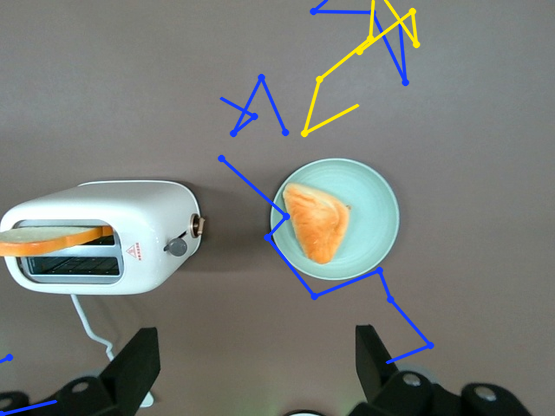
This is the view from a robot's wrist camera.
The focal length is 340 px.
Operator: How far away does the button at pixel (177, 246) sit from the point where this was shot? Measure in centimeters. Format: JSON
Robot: {"answer_cm": 42.4}
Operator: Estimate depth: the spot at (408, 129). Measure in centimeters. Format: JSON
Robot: {"answer_cm": 49.9}
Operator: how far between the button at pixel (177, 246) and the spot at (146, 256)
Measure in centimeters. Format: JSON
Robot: {"answer_cm": 3.8}
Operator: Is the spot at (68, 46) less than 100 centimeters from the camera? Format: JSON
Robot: {"answer": true}
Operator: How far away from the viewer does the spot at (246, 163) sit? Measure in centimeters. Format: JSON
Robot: {"answer_cm": 53.5}
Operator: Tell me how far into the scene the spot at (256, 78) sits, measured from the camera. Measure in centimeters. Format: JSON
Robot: {"answer_cm": 50.4}
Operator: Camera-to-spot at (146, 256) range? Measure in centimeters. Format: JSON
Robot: {"answer_cm": 41.5}
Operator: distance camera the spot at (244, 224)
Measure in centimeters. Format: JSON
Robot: {"answer_cm": 56.0}
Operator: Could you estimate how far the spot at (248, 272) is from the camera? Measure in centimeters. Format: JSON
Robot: {"answer_cm": 57.9}
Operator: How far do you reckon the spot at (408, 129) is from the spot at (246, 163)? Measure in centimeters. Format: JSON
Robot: {"answer_cm": 25.2}
